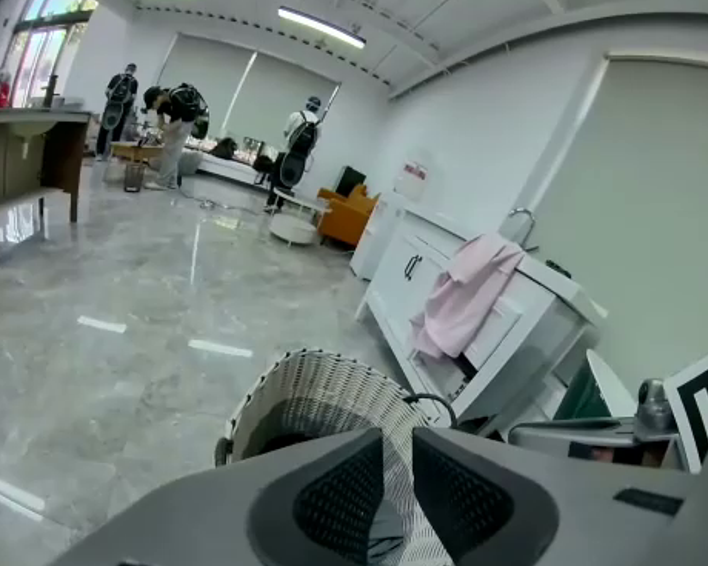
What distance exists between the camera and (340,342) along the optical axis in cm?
124.0

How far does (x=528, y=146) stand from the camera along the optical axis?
3.679 feet

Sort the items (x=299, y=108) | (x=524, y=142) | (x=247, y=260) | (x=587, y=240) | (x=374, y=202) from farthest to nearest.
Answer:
1. (x=299, y=108)
2. (x=374, y=202)
3. (x=247, y=260)
4. (x=524, y=142)
5. (x=587, y=240)

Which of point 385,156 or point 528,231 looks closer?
point 528,231

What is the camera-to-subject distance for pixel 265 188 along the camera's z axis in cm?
461.4

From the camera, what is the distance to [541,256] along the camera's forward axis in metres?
1.049

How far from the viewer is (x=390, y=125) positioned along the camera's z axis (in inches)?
151.77

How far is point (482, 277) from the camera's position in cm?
63.7

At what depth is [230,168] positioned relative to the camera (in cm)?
430.4

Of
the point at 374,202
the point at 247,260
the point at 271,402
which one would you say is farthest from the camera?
the point at 374,202

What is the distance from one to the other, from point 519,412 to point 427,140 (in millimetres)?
2741

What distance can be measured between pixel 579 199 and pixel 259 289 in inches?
75.34

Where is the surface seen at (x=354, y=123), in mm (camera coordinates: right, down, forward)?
(-76, -3096, 4188)

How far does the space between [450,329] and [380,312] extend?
58.7cm

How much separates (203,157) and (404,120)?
12.188ft

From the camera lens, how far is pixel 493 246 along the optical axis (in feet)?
2.072

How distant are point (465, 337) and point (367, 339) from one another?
79.2cm

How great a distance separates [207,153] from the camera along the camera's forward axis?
418.0 centimetres

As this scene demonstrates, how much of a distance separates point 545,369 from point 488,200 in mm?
1109

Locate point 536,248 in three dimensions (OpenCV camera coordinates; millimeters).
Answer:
(854, -194, 904)

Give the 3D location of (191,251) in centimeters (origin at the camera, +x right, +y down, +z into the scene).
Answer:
(-112.3, -23.9, 150.7)

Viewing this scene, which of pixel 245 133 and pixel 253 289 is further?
pixel 245 133
